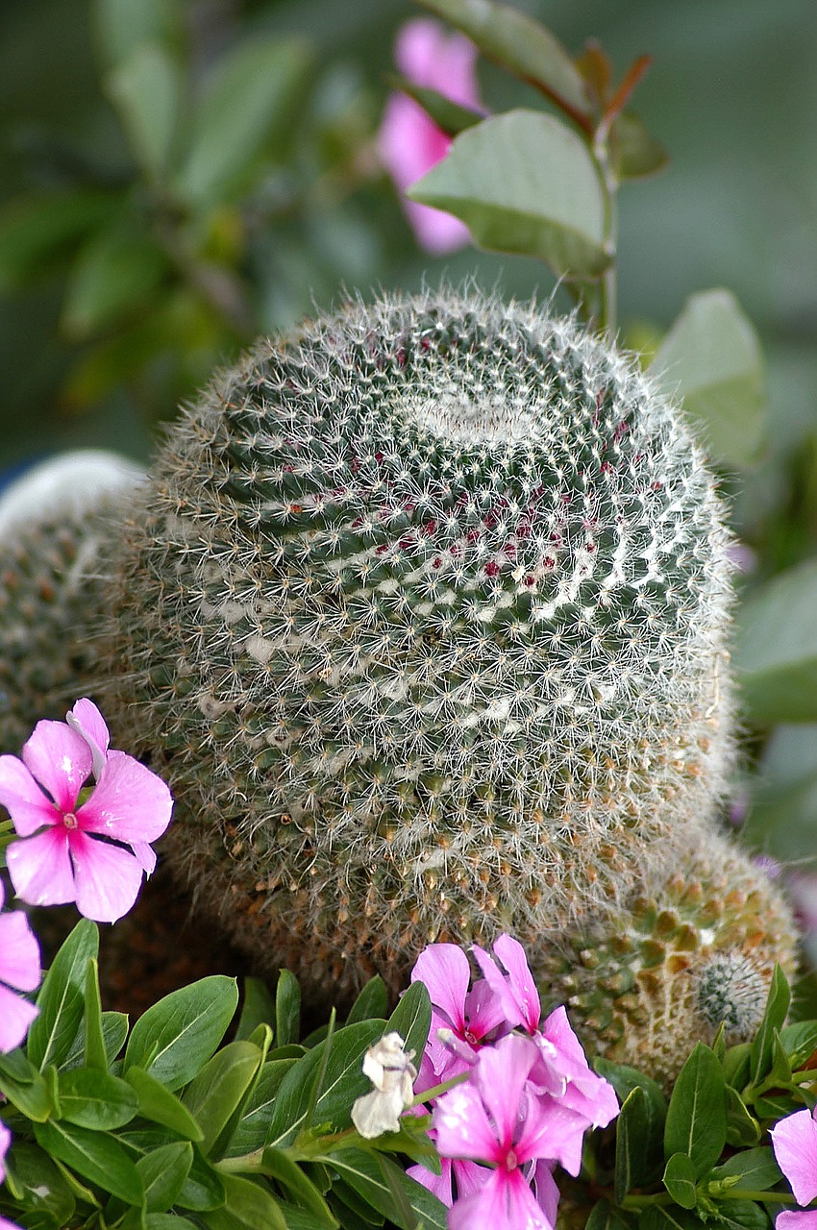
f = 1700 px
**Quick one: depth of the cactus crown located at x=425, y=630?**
roughly 341 mm

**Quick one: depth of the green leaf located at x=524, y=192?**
roughly 393 mm

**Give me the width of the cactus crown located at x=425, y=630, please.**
roughly 129 mm

